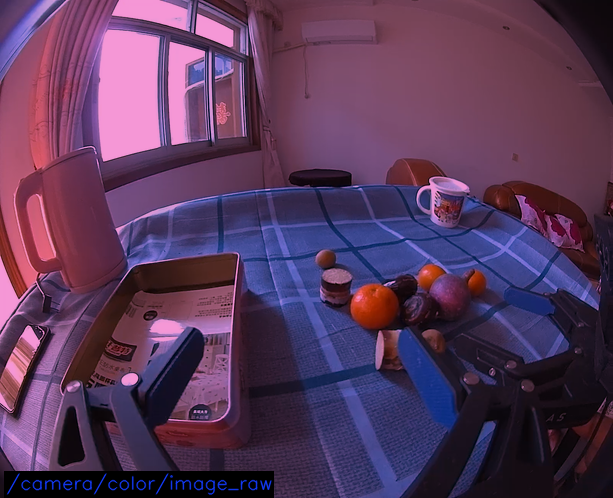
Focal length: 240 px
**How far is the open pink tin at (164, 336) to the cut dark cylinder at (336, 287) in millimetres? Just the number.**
188

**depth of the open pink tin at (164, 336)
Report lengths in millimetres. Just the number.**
205

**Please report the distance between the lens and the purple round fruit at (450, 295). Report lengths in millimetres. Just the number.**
194

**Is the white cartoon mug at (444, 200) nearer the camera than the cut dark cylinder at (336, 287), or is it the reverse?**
cut dark cylinder

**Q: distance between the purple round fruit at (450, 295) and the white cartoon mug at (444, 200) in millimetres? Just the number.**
328

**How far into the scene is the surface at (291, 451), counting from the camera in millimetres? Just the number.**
118

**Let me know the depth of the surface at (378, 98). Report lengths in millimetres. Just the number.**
1920

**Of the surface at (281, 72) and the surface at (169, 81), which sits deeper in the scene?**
surface at (281, 72)

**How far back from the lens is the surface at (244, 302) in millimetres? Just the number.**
258

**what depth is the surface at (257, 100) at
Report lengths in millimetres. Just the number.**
1962

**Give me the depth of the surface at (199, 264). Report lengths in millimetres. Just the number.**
264

